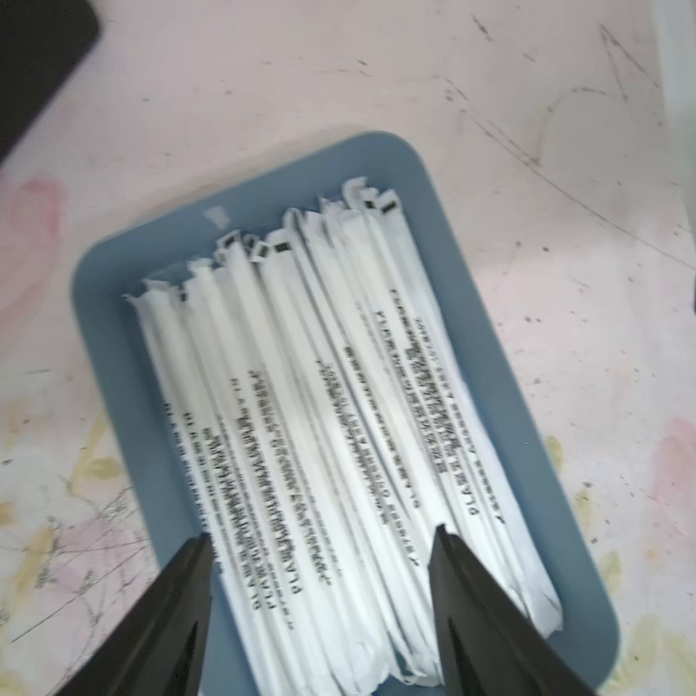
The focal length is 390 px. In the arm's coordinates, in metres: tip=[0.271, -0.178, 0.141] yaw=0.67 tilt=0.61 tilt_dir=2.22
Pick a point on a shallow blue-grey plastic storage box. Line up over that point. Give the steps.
Shallow blue-grey plastic storage box: at (147, 250)
Spot straight below the gripper: (320, 473)
Error right in the image ≈ -0.099 m
Error up in the image ≈ 0.115 m
Image right, in the arm's axes = (cos(yaw), sin(yaw)) = (cos(0.67), sin(0.67)) = (0.784, 0.621)
Image up, in the arm's axes = (-sin(yaw), cos(yaw)) = (-0.621, 0.784)
Move = error right * image right + error up * image up = -0.099 * (0.784, 0.621) + 0.115 * (-0.621, 0.784) = (-0.149, 0.029) m
Target = tip + move = (0.271, -0.178) + (-0.149, 0.029) = (0.122, -0.149) m
Length of the move = sqrt((-0.149)^2 + 0.029^2) = 0.152 m
Lined up already (within 0.02 m)? 0.152 >= 0.02, so no
